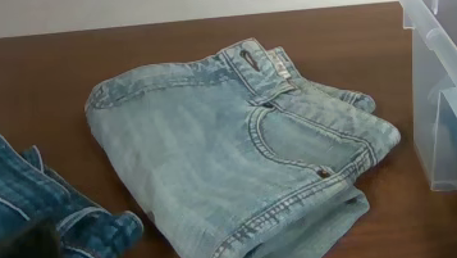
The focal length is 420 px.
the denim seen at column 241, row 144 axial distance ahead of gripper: 21.0 cm.
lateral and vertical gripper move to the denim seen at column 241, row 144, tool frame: Left: 2.0 cm, down: 11.5 cm.
